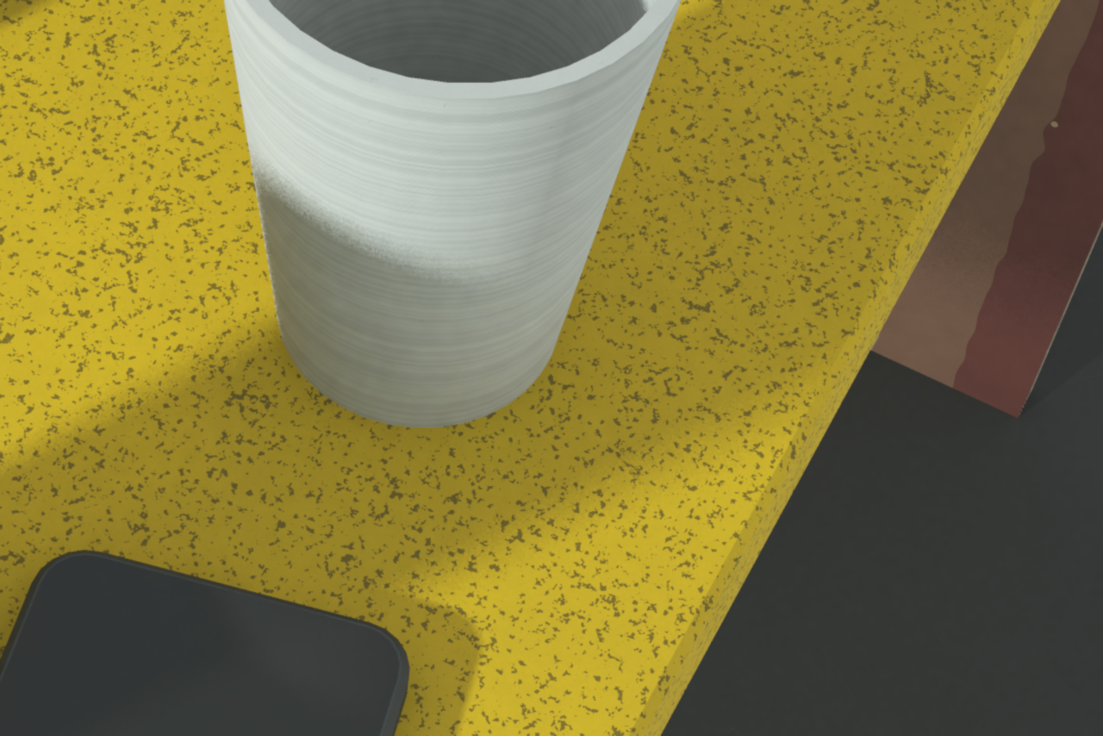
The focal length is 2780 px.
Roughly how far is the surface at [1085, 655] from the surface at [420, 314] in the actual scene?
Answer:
~94.5 cm
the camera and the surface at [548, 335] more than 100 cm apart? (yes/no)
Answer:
No
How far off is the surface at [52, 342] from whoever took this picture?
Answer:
That's 52.1 cm.
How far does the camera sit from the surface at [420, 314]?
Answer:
48.0 cm from the camera.
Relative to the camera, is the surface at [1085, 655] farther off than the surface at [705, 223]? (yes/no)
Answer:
Yes
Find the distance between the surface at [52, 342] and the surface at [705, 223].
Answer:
Straight line: 13.0 cm.
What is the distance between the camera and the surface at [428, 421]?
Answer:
About 51.7 cm.
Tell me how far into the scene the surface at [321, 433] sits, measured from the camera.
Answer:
51.6 cm.
